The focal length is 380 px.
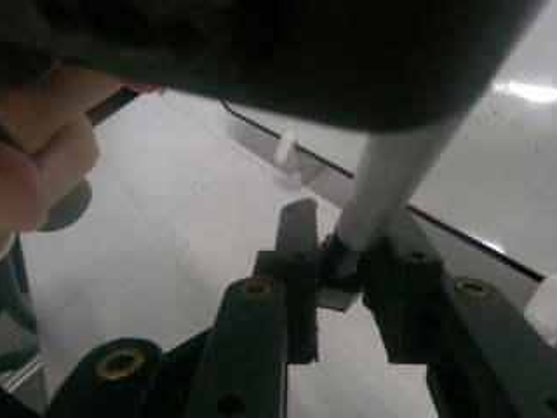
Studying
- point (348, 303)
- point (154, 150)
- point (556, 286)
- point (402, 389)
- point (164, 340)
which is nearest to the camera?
point (348, 303)

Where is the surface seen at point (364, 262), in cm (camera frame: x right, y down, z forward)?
(2.1, 1.3, 9.2)

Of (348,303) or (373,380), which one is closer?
(348,303)

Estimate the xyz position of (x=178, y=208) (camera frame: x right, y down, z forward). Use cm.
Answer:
(-7.9, -0.1, 30.9)

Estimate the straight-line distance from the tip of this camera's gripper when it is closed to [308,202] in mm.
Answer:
12

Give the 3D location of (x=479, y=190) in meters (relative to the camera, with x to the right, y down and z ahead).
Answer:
(0.084, -0.008, 0.151)

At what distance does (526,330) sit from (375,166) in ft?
0.115

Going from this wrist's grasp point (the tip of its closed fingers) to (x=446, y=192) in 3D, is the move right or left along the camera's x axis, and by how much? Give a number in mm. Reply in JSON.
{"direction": "right", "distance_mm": 57}

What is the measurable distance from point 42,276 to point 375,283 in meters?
0.322

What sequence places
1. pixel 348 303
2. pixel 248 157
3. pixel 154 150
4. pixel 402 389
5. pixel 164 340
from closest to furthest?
1. pixel 348 303
2. pixel 402 389
3. pixel 164 340
4. pixel 248 157
5. pixel 154 150

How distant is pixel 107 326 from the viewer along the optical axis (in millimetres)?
259

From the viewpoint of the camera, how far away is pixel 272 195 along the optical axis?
27.1 cm

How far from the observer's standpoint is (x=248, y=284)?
7.3cm

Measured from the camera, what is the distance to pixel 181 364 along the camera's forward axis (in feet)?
0.210

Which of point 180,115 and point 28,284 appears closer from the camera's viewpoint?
point 28,284

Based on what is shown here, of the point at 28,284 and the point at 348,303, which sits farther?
the point at 28,284

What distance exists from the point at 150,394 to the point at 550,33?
0.554ft

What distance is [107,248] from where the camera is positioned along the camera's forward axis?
12.31 inches

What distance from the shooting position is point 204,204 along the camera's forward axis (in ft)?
0.974

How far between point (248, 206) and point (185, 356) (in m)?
0.211

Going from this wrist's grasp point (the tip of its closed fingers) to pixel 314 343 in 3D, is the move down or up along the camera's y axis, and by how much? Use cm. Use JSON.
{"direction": "down", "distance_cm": 2.2}

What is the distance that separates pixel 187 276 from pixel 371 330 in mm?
131

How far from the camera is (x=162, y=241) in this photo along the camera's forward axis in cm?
29.1

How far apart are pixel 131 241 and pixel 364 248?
0.853 feet

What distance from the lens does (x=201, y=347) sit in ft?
0.227

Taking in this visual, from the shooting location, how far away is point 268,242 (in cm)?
24.5

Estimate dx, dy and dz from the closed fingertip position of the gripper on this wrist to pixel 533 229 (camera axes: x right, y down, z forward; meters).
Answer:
(0.079, 0.001, 0.024)
